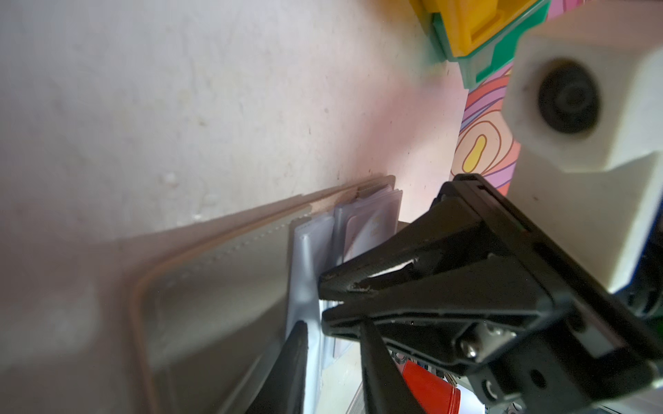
pixel (558, 210) distance from viewpoint:
9 cm
pixel (301, 380) z distance from camera:
8 cm
d(pixel (193, 304), pixel (281, 107)):
6 cm
